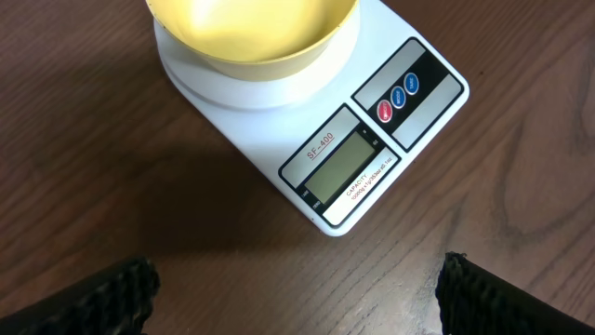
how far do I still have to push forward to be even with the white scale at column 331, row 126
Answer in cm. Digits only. 12.6
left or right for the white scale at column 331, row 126 right
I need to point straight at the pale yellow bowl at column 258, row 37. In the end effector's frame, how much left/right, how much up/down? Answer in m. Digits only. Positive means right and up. [-0.026, 0.062]
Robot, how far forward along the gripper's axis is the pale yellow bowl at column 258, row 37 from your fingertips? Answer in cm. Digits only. 14.2
